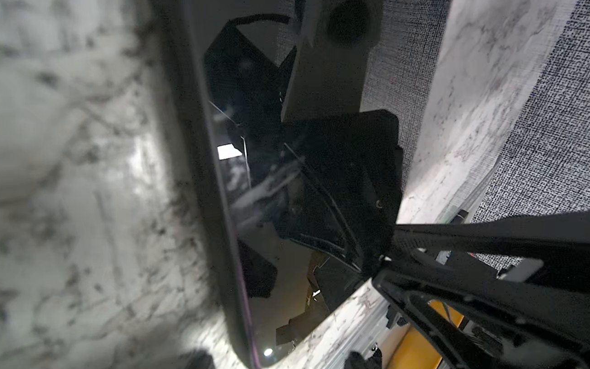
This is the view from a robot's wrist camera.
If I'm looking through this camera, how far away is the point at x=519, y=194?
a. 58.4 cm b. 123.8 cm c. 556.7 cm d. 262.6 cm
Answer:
a.
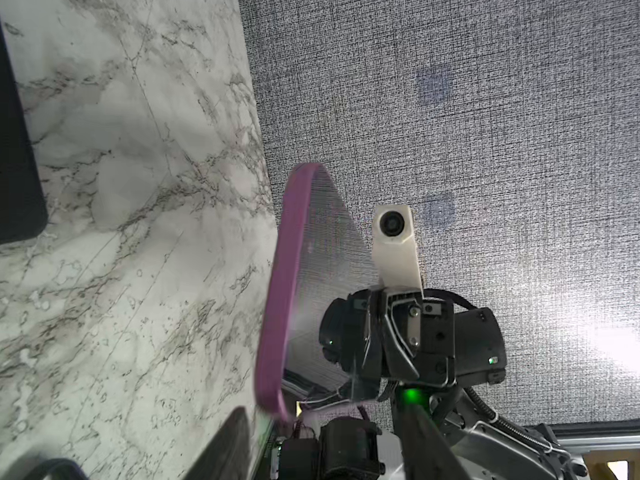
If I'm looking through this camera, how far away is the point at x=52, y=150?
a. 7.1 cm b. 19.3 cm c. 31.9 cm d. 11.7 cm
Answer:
b.
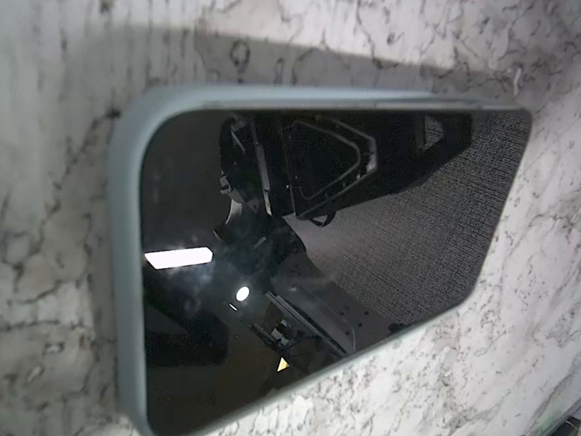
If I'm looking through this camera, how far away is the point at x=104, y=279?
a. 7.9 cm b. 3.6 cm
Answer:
a.
